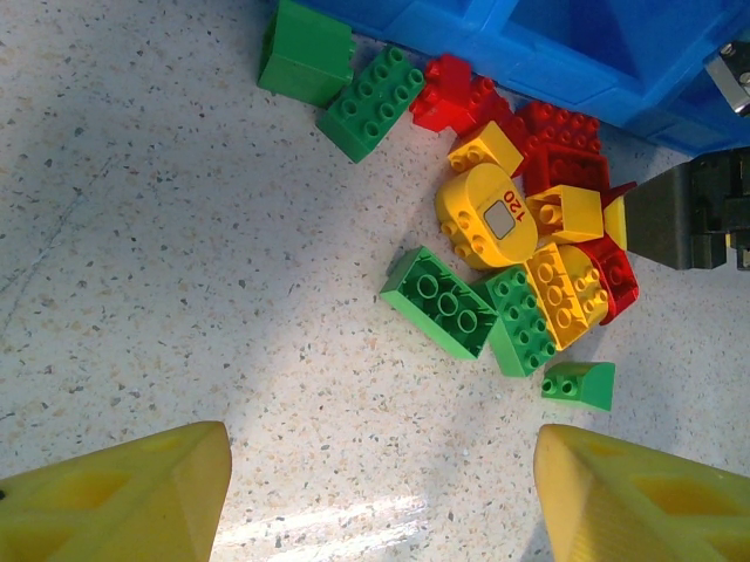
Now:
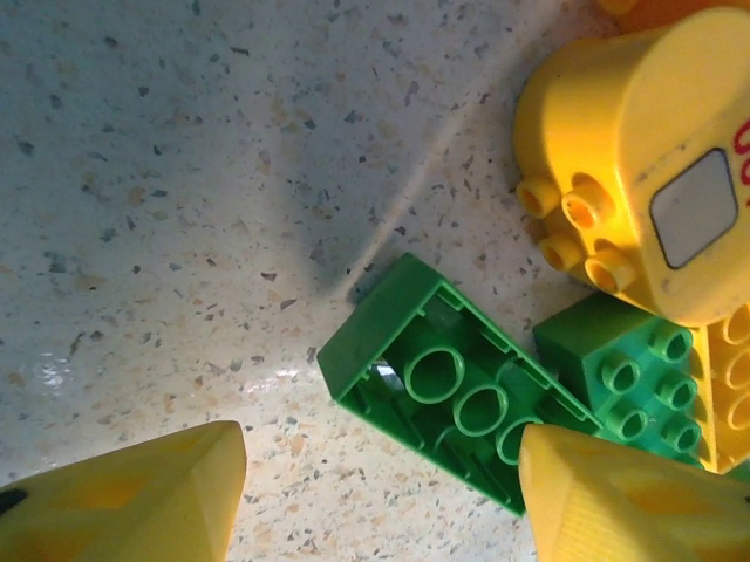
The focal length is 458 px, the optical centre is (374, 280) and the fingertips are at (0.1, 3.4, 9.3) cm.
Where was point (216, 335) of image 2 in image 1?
[339, 288]
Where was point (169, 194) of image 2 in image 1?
[323, 232]
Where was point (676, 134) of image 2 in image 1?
[485, 195]
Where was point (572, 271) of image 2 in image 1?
[469, 257]
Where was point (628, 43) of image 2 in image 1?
[463, 173]
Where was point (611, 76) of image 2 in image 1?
[460, 182]
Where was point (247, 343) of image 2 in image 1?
[350, 292]
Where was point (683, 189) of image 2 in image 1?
[493, 212]
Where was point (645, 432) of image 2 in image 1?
[521, 320]
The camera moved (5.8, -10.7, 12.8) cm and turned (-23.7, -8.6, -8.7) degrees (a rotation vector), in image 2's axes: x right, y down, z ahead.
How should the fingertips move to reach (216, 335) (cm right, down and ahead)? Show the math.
Same point in image 1: (339, 288)
Lens distortion: small
With the camera's turn undone = (339, 288) rotated by (23.7, 8.6, 8.7) degrees = (423, 88)
Disparity in y = 88 - 335 = -247 px
Pixels from centre = 88 - 280 = -192 px
Depth = (focal length × move down - pixels from centre × move ahead) / disparity = (458 × (-10.7) - (-192) × 12.8) / (-247) = (-4900.6 - (-2457.6)) / (-247) = -2443 / (-247) = 9.9 cm
Right of the camera = (x - centre x) × depth / focal length = (216 - 374) × 9.9 / 458 = -3.4 cm
Down from the camera = (y - centre y) × depth / focal length = (335 - 280) × 9.9 / 458 = 1.2 cm
From the fingertips = (right, down, depth) - fingertips = (-3.4, 1.2, 9.9) - (0.1, 3.4, 9.3) = (-3.5, -2.2, 0.6) cm
Would closing now pinch that exact spot? maybe
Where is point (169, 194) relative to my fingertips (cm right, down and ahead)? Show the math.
Same point in image 1: (323, 232)
Lens distortion: small
With the camera's turn undone = (323, 232) rotated by (23.7, 8.6, 8.7) degrees = (415, 17)
Disparity in x = 415 - 169 = 246 px
Pixels from centre = 415 - 374 = 41 px
Depth = (focal length × move right - pixels from centre × move ahead) / disparity = (458 × 5.8 - 41 × 12.8) / 246 = (2656.4 - 524.8) / 246 = 2131.6 / 246 = 8.7 cm
Right of the camera = (x - centre x) × depth / focal length = (169 - 374) × 8.7 / 458 = -3.9 cm
Down from the camera = (y - centre y) × depth / focal length = (194 - 280) × 8.7 / 458 = -1.6 cm
From the fingertips = (right, down, depth) - fingertips = (-3.9, -1.6, 8.7) - (0.1, 3.4, 9.3) = (-4.0, -5.0, -0.6) cm
Would closing now pinch that exact spot? no
